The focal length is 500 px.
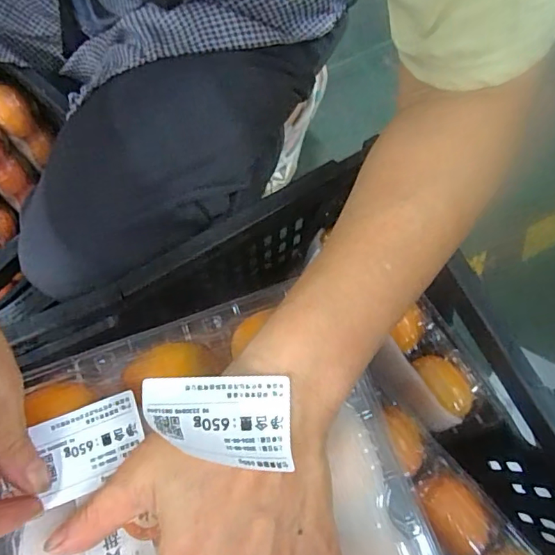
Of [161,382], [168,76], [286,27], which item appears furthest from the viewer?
[286,27]

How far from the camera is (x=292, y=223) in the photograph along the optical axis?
0.420 metres

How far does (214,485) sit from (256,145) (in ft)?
1.033

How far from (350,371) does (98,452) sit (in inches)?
5.19

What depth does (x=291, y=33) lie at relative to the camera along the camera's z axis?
462 millimetres

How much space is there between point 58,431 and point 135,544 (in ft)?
0.221

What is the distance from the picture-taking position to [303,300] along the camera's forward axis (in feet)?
0.745

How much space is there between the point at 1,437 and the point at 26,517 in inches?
1.51

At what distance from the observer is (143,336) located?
0.291 m

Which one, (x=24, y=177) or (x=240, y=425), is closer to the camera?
(x=240, y=425)

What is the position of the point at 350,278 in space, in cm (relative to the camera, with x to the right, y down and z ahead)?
(3.4, 0.0, 23.4)

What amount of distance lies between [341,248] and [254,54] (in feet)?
0.875

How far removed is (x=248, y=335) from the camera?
293mm

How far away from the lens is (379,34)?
33.49 inches

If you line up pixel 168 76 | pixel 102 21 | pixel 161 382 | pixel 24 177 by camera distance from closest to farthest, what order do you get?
pixel 161 382 → pixel 168 76 → pixel 102 21 → pixel 24 177

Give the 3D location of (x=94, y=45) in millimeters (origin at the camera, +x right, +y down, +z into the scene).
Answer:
(-194, -245, 527)

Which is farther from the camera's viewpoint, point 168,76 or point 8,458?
point 168,76

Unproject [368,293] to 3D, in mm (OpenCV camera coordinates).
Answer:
(43, 7, 233)

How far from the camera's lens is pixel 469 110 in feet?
0.885

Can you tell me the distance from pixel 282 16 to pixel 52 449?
15.58 inches

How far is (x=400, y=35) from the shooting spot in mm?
273

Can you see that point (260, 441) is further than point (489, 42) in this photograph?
No

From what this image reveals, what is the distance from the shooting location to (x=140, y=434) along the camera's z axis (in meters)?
0.248
